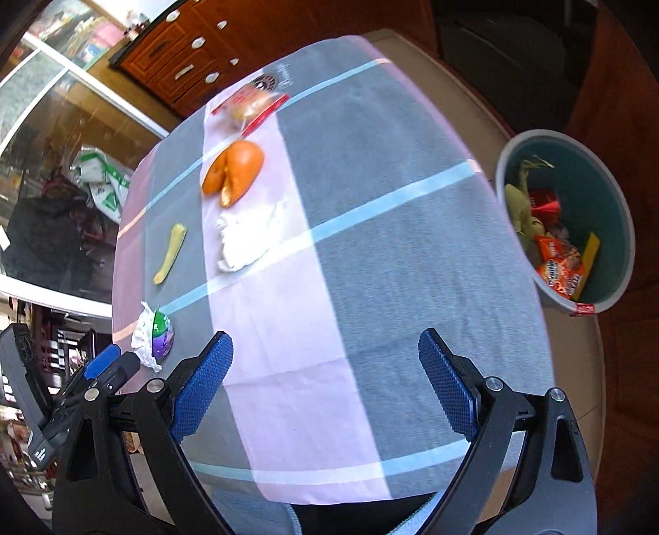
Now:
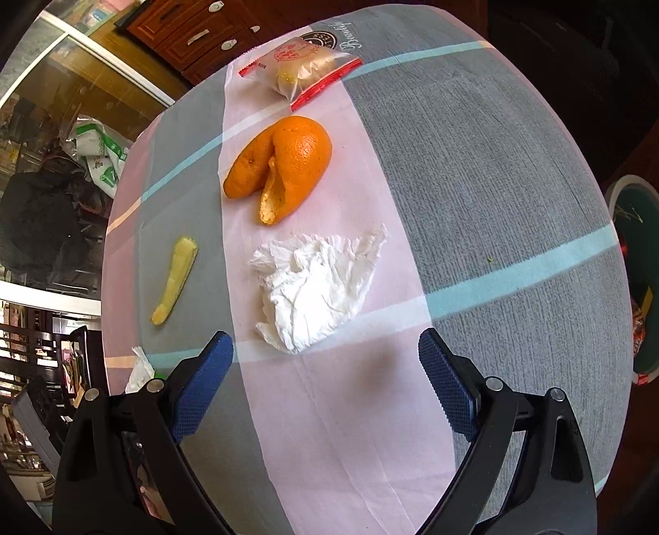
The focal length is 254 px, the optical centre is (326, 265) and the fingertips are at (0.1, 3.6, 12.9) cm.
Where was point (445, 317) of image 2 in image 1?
[321, 240]
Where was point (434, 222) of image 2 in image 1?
[316, 188]
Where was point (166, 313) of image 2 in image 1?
[164, 275]
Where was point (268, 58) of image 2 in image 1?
[229, 101]
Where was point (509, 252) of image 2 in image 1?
[366, 195]
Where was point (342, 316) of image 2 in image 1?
[263, 248]
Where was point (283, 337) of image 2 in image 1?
[230, 263]
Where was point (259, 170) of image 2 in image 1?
[220, 175]
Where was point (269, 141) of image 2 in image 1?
[224, 157]
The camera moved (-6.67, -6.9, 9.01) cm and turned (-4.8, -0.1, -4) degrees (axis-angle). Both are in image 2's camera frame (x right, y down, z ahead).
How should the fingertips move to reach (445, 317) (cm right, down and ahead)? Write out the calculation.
Same point in image 1: (321, 240)
Lens distortion: too large to triangulate
Depth by eye ≈ 12.7 cm
Right of the camera ≈ 6.5 cm
Down from the camera ≈ 2.8 cm
Offset = (right, down, depth) − fingertips = (6.5, 2.8, 12.7) − (0.1, 3.6, 12.9) = (6.4, -0.8, -0.2) cm
Is that point where the fingertips would close? no
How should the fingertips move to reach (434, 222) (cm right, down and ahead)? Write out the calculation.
Same point in image 1: (316, 188)
Lens distortion: small
Corrected for the turn = (316, 188) rotated by (4.8, 0.1, 4) degrees = (322, 164)
Shift in x = 322 − 434 = -112 px
Pixels from centre = 322 − 326 = -4 px
Depth = (focal length × move right − pixels from centre × move ahead) / shift = (254 × (-6.67) − (-4) × 9.01) / (-112) = (-1694.18 − (-36.04)) / (-112) = -1658.14 / (-112) = 14.8 cm
Right of the camera ≈ 6.8 cm
Down from the camera ≈ -2.7 cm
Offset = (right, down, depth) − fingertips = (6.8, -2.7, 14.8) − (0.1, 3.6, 12.9) = (6.7, -6.3, 1.9) cm
Is that point where the fingertips would close? no
